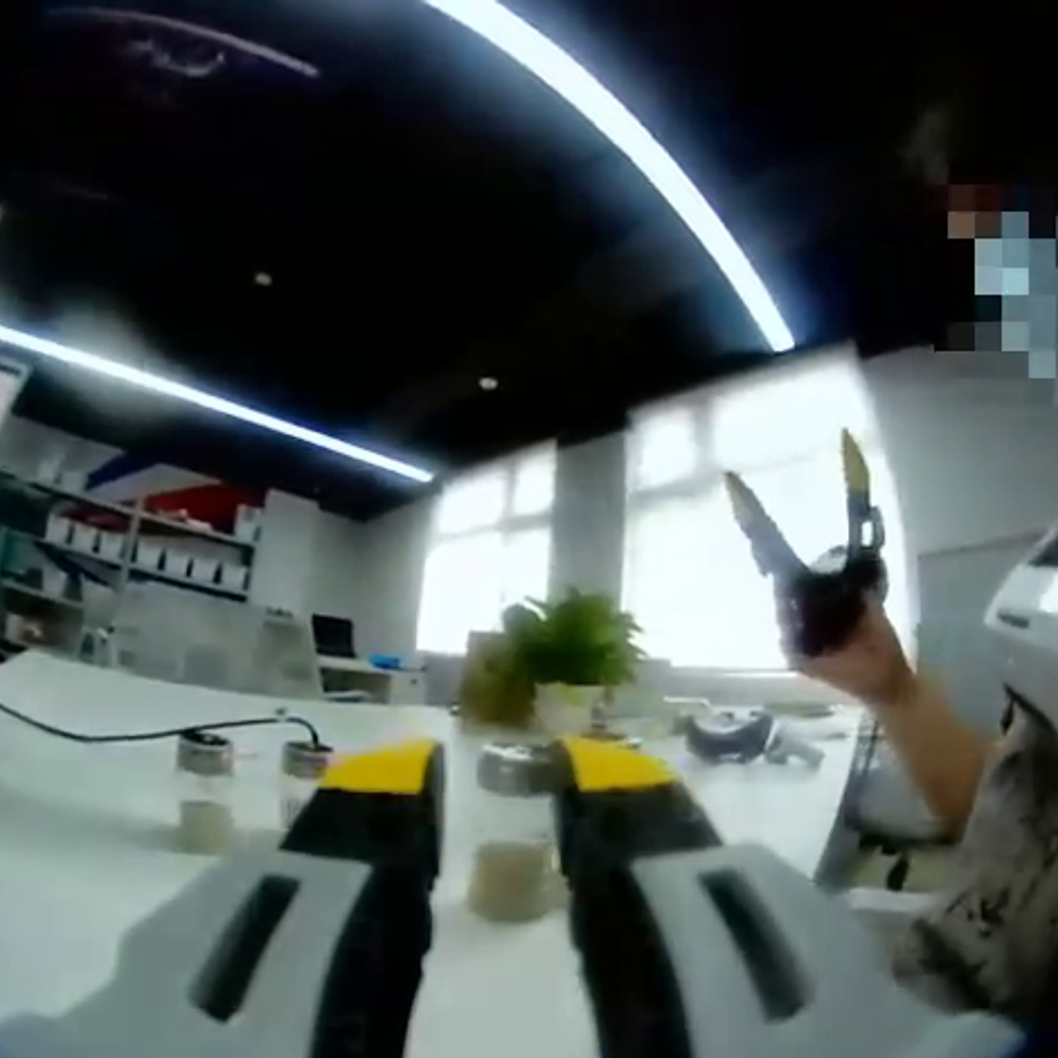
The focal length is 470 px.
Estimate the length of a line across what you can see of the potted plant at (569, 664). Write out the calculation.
Physical span ≈ 41.0 cm
Opposite edges: (484, 647), (634, 677)
Span in pixels = sqrt((634 - 484)^2 + (677 - 647)^2) = 153 px
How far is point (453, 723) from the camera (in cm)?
114.2
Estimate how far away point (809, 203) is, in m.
1.466
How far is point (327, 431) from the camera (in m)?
4.194
